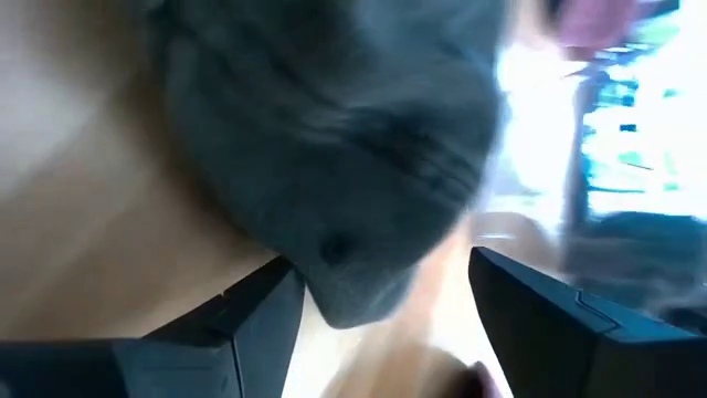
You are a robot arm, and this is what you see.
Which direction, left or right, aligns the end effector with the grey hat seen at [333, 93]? left
